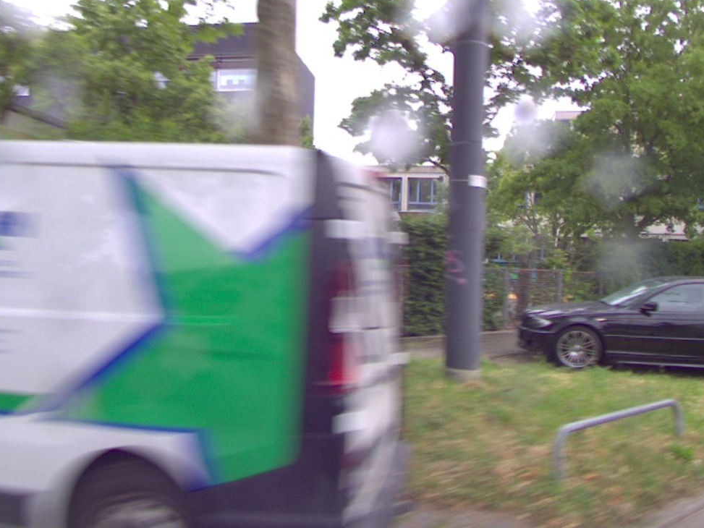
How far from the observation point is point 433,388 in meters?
7.43

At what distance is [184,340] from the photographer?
9.02 ft

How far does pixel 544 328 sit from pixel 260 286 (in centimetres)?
848

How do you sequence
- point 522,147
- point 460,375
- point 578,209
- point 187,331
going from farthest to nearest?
1. point 522,147
2. point 578,209
3. point 460,375
4. point 187,331

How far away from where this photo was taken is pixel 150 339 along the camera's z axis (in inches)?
109

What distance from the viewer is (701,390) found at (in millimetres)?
8270

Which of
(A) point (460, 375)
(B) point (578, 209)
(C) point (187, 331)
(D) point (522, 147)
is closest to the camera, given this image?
(C) point (187, 331)

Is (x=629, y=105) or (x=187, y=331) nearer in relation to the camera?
(x=187, y=331)

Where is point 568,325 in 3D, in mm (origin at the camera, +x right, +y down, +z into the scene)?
(3043, 853, 10460)

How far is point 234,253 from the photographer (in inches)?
109

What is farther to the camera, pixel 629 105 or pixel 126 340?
pixel 629 105

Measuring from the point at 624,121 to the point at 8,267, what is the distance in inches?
806

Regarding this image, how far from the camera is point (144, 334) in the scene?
9.16 ft

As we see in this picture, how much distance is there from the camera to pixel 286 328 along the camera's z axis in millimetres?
2705

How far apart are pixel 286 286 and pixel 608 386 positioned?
20.8 ft

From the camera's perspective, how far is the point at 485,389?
755 cm

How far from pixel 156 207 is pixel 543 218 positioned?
41335 millimetres

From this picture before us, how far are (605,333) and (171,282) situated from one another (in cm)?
890

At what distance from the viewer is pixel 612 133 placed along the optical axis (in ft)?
61.9

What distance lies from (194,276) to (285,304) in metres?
0.39

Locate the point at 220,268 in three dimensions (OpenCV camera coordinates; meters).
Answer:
(-0.52, 0.02, 2.76)

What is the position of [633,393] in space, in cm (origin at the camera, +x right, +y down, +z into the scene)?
(301, 134, 798)

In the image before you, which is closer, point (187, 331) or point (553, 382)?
point (187, 331)
